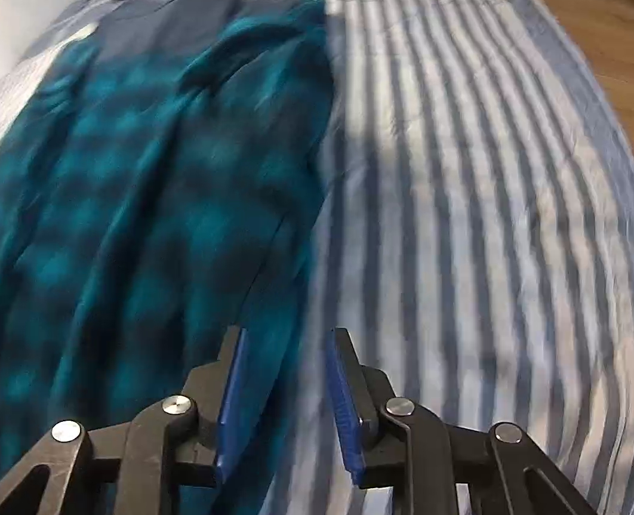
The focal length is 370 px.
1. Need depth of the striped sheet at (486, 213) from the camera. Answer in cm. No need to be exact.
21 centimeters
2. Need depth of the point at (114, 197) from the camera. Answer in cm. No need to be exact.
25 centimeters
3. Need depth of the point at (205, 443) from the camera. Answer in cm. No need to be exact.
7 centimeters
4. Need depth of the point at (522, 255) from the camera. Answer in cm. No need to be exact.
20 centimeters
5. Need depth of the point at (355, 389) from the camera. Answer in cm. No need to be exact.
9 centimeters
6. Need depth of the point at (353, 83) from the camera. Answer in cm. No need to be exact.
28 centimeters
7. please estimate depth for the point at (85, 183)
Answer in cm. No need to be exact.
26 centimeters
